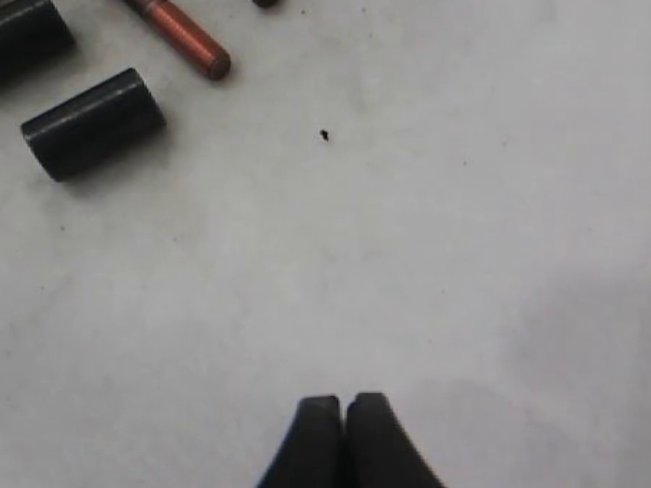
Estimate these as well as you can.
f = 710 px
Which is closer to where the photo was taken from, the spot at (56, 35) or the spot at (210, 369)?
The spot at (210, 369)

Estimate, in the real 3D scene, the distance from the spot at (548, 58) to the spot at (389, 58). (in meters)
0.044 m

need distance the spot at (210, 369) to the spot at (208, 326)
(in meters)
0.011 m

